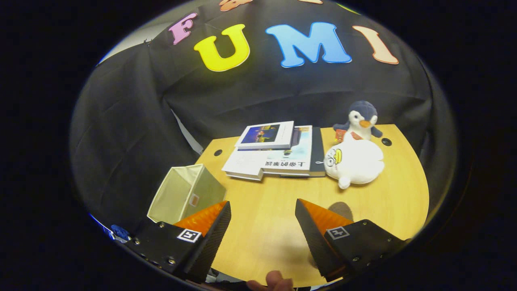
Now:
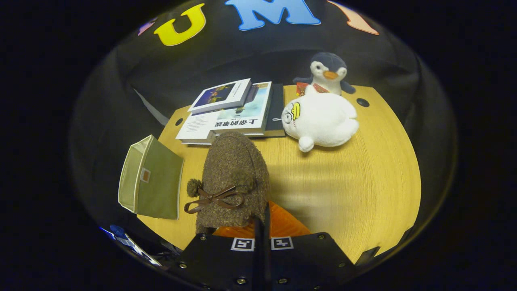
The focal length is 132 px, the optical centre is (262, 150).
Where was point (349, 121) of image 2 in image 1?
[377, 163]
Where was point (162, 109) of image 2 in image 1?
[198, 136]
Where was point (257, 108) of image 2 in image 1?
[303, 151]
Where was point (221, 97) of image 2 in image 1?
[269, 137]
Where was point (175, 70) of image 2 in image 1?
[216, 101]
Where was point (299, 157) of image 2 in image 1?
[336, 193]
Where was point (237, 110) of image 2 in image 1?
[285, 152]
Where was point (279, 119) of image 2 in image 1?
[321, 162]
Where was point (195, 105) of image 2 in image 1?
[242, 141]
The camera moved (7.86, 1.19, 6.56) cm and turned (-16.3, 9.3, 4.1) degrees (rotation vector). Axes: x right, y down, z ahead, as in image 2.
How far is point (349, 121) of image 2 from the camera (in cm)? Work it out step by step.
Match in image 1: (377, 163)
Lens distortion: too large to triangulate
Depth ≈ 24.8 cm
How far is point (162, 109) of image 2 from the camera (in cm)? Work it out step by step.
Match in image 1: (198, 136)
Lens distortion: too large to triangulate
Depth ≈ 78.1 cm
